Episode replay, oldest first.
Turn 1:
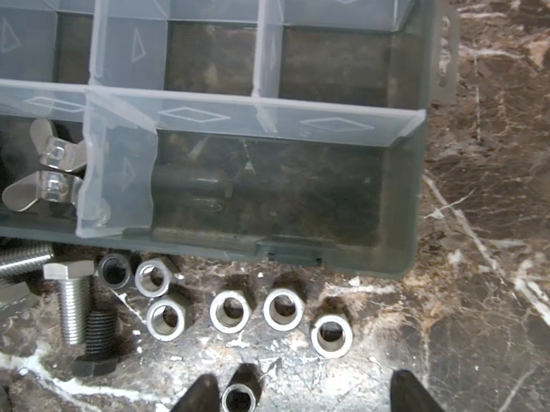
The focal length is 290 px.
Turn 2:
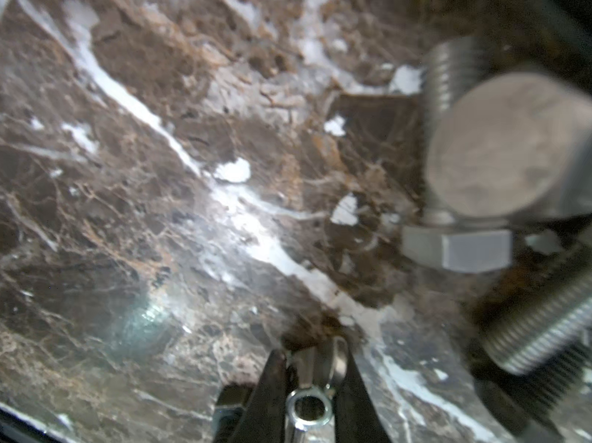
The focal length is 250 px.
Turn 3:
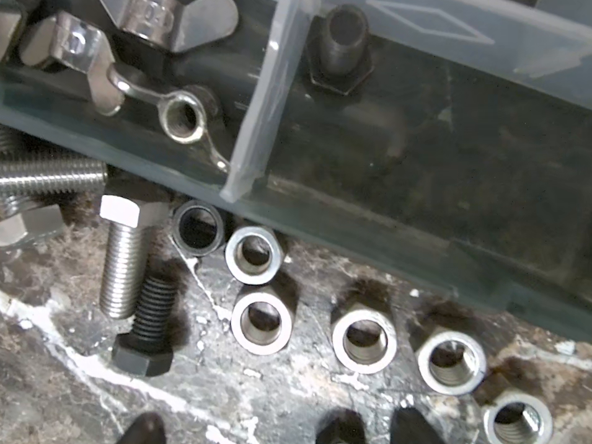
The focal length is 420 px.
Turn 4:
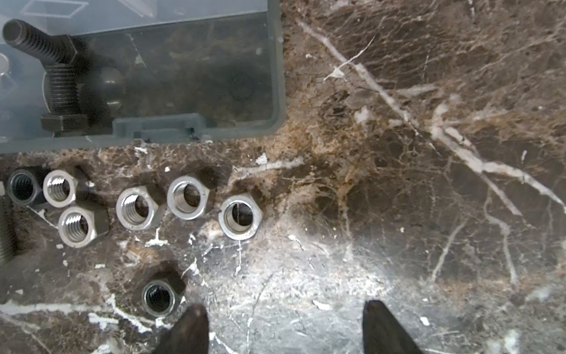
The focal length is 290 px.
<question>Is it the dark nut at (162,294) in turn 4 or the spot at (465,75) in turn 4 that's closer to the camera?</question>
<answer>The spot at (465,75) in turn 4</answer>
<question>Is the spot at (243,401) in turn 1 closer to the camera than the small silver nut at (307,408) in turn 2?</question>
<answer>No</answer>
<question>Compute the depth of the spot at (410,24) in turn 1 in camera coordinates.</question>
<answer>155 millimeters</answer>
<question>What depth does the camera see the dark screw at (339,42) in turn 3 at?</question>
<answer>116 millimeters</answer>
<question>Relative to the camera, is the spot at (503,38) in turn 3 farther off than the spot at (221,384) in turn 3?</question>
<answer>No</answer>
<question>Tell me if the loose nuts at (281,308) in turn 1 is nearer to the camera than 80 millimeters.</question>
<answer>No</answer>
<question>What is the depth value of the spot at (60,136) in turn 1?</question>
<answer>205 millimeters</answer>
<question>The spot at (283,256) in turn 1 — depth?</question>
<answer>135 millimeters</answer>
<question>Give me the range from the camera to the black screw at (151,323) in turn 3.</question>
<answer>162 millimeters</answer>
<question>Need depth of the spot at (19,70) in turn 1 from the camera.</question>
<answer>187 millimeters</answer>
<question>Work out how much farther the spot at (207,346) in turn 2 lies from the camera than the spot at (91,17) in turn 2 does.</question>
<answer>31 millimeters</answer>
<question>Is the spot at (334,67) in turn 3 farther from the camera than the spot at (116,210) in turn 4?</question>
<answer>No</answer>
